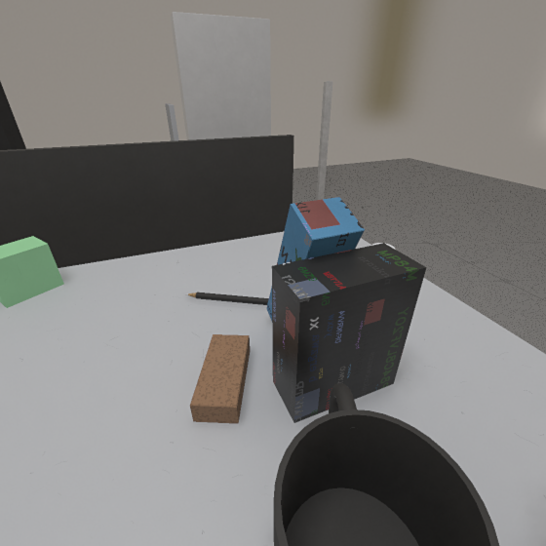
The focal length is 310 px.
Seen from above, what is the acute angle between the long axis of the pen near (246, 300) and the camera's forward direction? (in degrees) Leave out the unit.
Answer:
80
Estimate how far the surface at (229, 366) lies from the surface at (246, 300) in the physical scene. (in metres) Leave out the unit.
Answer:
0.12
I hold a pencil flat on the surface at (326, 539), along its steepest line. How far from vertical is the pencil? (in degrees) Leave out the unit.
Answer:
90
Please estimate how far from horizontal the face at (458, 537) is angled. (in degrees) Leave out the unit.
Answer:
90
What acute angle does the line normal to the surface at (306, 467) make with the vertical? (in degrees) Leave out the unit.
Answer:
90
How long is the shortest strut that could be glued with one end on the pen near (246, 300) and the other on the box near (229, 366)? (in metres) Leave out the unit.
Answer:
0.07
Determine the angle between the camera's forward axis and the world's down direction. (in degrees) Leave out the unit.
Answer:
60
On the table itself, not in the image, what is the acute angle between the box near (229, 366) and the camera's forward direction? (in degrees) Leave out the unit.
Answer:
3
